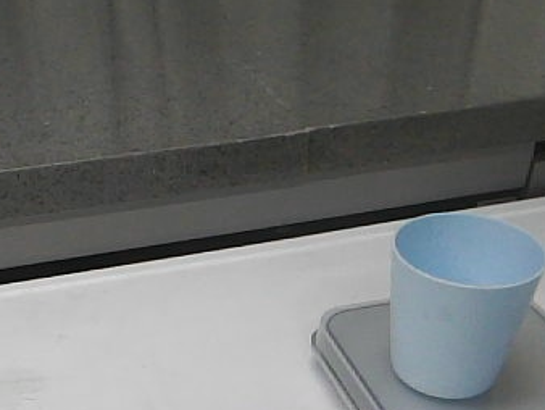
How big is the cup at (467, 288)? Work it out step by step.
Actual span ≈ 10.1 cm
Opposite edges: (464, 397), (470, 214)
Span in the image = √((470 - 464)² + (397 - 214)²) = 183 px
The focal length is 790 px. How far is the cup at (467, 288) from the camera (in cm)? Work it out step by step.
Distance = focal length × actual span / span in the image = 790 × 10.1 / 183 = 43.6 cm
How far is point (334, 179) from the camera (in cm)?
65.8
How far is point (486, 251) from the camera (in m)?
0.44
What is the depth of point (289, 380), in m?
0.52
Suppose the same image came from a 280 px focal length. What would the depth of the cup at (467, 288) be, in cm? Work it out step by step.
Distance = focal length × actual span / span in the image = 280 × 10.1 / 183 = 15.5 cm
